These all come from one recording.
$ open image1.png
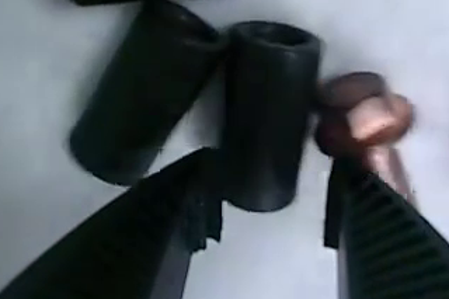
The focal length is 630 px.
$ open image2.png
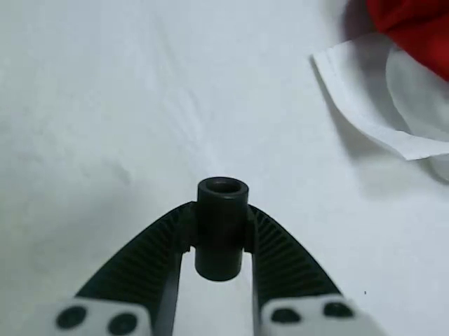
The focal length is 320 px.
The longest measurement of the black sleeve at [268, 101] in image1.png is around 41 millimeters.
